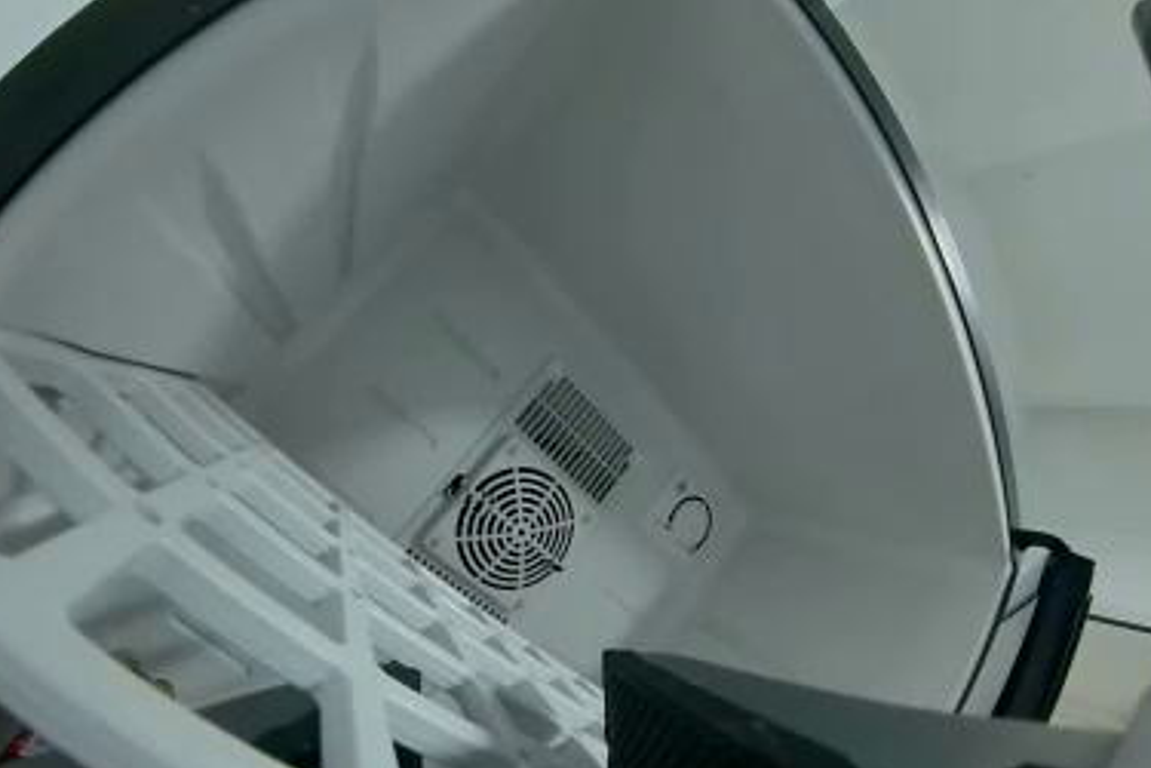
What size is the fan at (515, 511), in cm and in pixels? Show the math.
Actual size ≈ 8.3 cm
Edge pixels: (515, 465), (515, 591)
Size in the image = 591 − 465 = 126 px
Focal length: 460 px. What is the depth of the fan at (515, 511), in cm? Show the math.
Distance from the camera = focal length × actual size / size in the image = 460 × 8.3 / 126 = 30.3 cm
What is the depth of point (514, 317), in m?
0.287
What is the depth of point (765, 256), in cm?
17.1
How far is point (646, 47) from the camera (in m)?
0.128
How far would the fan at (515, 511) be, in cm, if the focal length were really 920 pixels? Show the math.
Distance from the camera = focal length × actual size / size in the image = 920 × 8.3 / 126 = 60.6 cm
